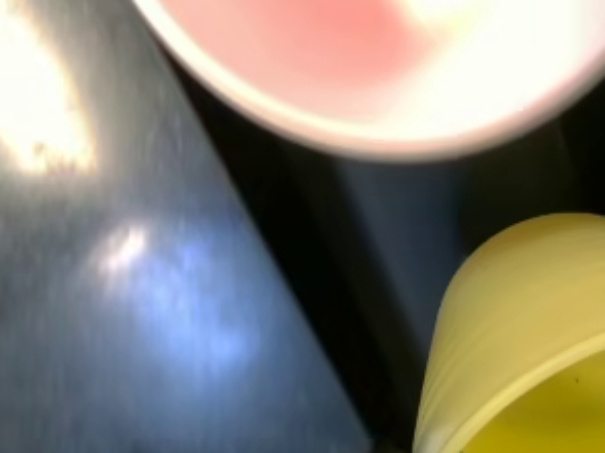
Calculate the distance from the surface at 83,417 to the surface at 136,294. 4.2 centimetres.
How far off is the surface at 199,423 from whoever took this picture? 19.8 centimetres.
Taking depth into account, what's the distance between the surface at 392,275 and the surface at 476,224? 2.7 centimetres.
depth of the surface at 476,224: 17.9 centimetres.
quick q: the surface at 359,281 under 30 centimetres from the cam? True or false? True.
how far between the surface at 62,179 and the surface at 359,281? 8.2 centimetres.
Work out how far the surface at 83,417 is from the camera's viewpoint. 19.6 centimetres.
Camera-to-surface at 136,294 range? 18.8 centimetres.
